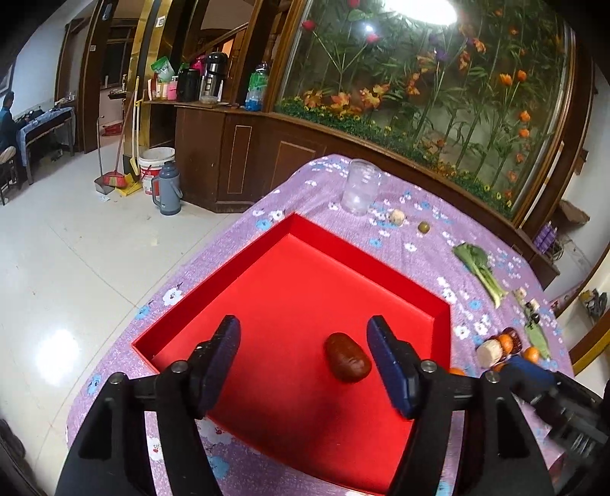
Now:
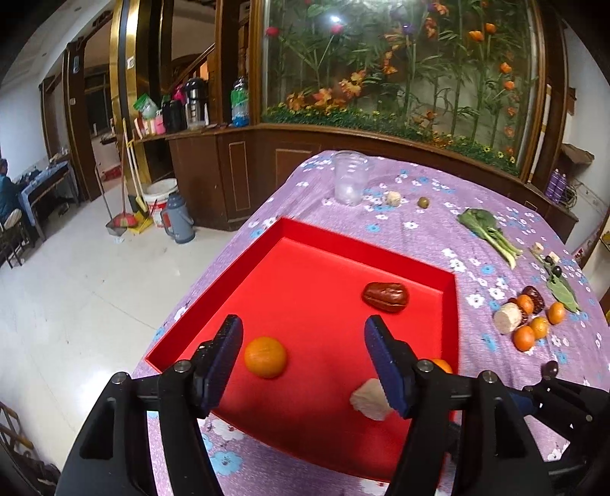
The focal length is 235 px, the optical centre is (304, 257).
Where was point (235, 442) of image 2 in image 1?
[223, 446]
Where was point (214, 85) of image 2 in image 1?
[235, 64]
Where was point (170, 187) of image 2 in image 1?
[167, 156]
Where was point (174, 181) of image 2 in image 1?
[172, 151]
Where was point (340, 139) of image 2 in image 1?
[347, 145]
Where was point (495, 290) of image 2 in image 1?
[479, 325]
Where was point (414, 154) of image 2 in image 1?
[417, 177]
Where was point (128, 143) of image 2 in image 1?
[136, 102]
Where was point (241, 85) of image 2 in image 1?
[263, 70]
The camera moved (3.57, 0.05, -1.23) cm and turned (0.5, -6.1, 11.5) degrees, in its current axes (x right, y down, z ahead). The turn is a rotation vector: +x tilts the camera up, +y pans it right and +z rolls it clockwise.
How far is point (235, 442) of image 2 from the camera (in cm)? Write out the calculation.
Same point in image 1: (223, 446)
Lens distortion: too large to triangulate
Depth by eye ≈ 13.3 cm
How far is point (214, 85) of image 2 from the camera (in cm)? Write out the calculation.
Same point in image 1: (235, 64)
Lens distortion: too large to triangulate
Depth by eye ≈ 111.8 cm
